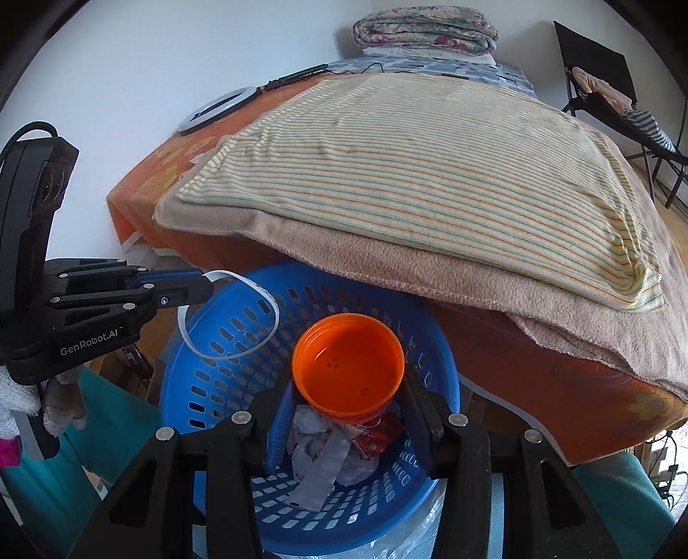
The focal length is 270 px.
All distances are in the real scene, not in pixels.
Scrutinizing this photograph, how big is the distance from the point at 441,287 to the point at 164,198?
346 mm

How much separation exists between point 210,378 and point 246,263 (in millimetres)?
143

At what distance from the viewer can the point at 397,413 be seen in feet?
1.107

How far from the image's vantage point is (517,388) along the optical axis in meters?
0.207

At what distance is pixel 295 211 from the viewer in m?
0.185

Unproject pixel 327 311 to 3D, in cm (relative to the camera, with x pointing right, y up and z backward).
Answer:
(-2.1, -1.4, -29.5)

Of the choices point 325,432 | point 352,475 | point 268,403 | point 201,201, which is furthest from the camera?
point 325,432

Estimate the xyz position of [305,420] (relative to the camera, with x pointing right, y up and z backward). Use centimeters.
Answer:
(-5.8, -17.2, -34.3)

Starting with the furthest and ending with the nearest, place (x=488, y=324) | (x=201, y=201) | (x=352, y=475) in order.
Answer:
(x=352, y=475), (x=201, y=201), (x=488, y=324)

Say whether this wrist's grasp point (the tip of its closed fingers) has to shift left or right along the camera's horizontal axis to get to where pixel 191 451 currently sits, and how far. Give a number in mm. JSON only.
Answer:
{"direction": "left", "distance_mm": 47}

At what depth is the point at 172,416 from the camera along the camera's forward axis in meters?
0.181

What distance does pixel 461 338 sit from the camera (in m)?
0.198

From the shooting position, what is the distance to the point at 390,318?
0.756 feet

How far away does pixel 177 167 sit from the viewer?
0.354 metres

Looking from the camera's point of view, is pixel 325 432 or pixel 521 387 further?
pixel 325 432

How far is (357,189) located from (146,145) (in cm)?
78.7

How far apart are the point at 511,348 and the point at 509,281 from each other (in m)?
0.066

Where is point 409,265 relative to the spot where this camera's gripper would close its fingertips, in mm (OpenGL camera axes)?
(37, 57, -25)

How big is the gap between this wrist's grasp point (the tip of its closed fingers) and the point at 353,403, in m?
0.029

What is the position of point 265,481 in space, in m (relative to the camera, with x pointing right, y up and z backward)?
(-0.092, -0.206, -0.237)

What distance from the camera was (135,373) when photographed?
1.561 ft

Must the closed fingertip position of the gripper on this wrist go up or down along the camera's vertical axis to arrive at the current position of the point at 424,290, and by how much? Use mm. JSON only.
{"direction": "up", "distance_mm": 41}

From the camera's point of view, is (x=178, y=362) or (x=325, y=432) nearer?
(x=178, y=362)

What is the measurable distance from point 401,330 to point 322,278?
0.290 ft

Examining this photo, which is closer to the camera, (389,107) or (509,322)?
(509,322)

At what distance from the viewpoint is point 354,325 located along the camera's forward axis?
0.374 ft

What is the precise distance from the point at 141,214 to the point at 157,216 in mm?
153
